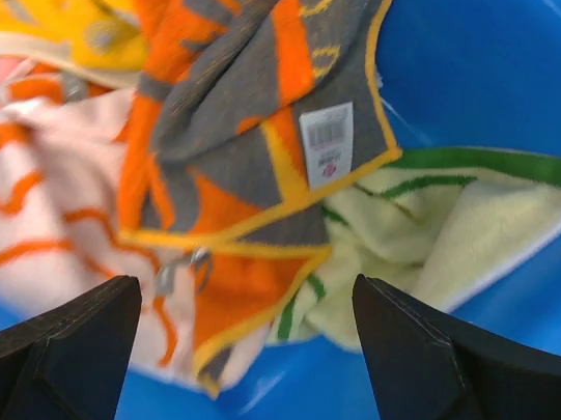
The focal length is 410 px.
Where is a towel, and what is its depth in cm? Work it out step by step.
Pixel: (492, 198)
Edges: (277, 320), (555, 157)
Size in pixels = √((555 − 277)² + (320 − 157)²) = 322 px
True size ≈ 17.7 cm
Distance = focal length × true size ÷ size in pixels = 410 × 17.7 ÷ 322 = 22.5 cm
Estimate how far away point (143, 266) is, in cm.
25.2
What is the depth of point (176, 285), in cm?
25.5
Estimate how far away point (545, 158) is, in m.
0.211
